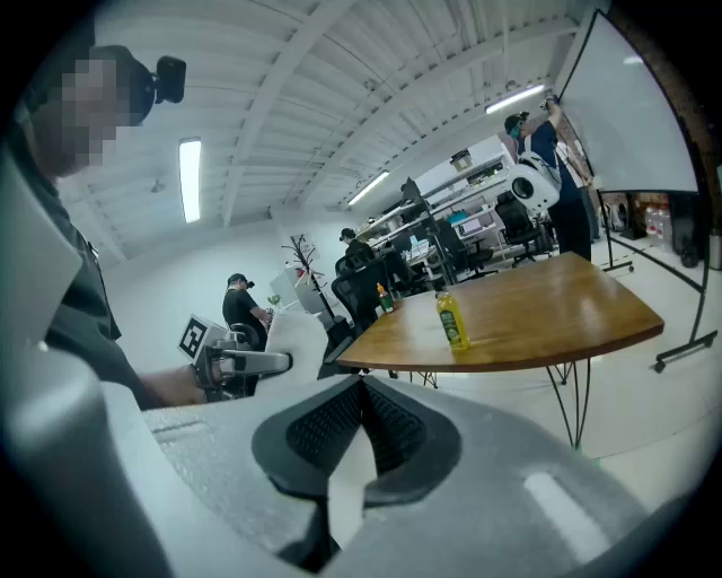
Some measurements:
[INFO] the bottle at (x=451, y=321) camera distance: 37 cm
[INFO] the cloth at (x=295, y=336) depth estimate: 22 cm
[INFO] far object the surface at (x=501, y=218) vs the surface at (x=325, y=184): The surface at (x=325, y=184)
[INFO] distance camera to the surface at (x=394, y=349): 56 cm
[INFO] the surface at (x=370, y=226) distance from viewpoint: 413 cm
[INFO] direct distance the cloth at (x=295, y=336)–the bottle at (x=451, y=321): 33 cm
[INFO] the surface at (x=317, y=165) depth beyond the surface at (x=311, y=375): 224 cm
